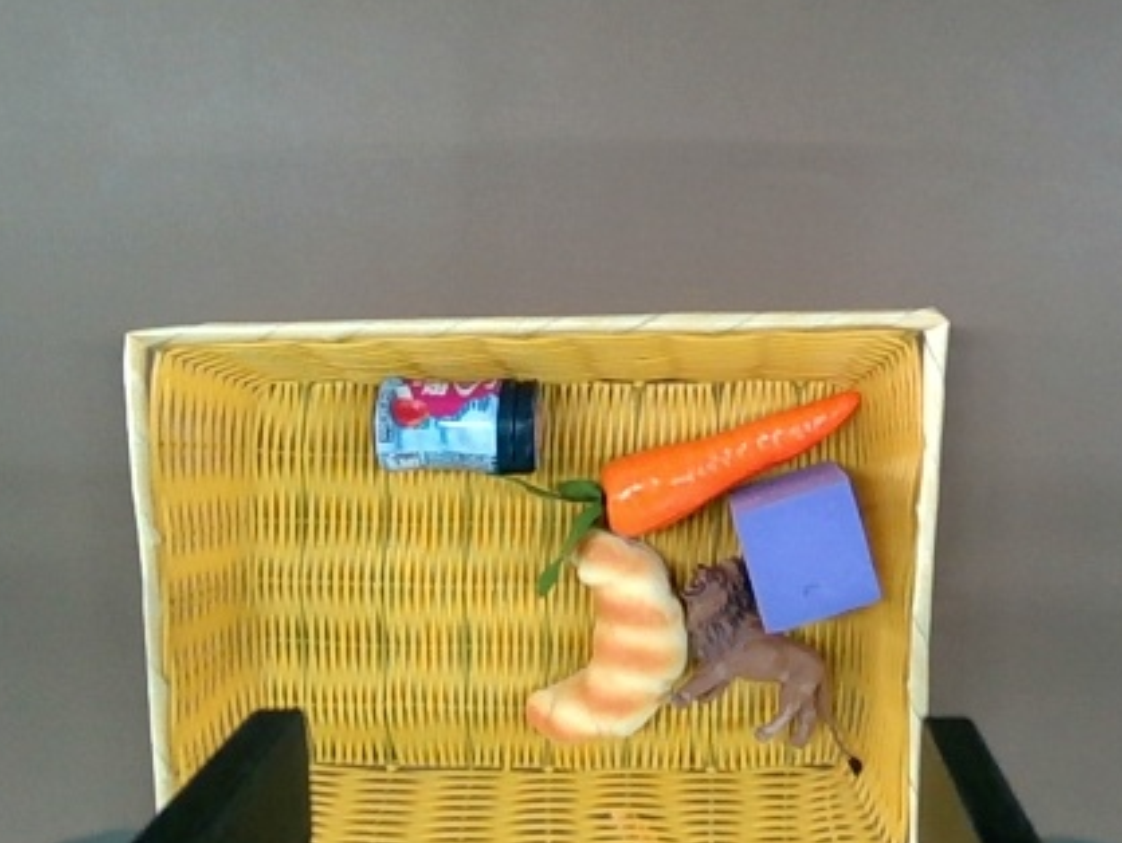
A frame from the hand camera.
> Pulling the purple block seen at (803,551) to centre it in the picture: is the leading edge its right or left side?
left
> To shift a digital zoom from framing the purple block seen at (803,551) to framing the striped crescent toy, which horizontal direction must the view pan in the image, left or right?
left
